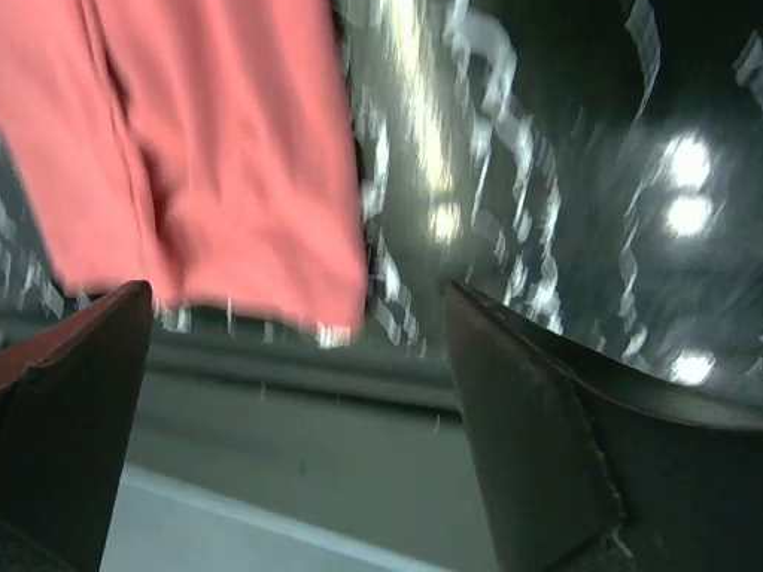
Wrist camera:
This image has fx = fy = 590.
How much farther forward along the approach axis is the pink cloth at (128, 6) than the fingertips?
Measured along the approach axis, the fingertips are short of the pink cloth at (128, 6) by 6.0 inches.
lateral delta fingertips to the pink cloth at (128, 6)
The left/right displacement of the pink cloth at (128, 6) relative to the tool tip is 2.9 inches to the left.
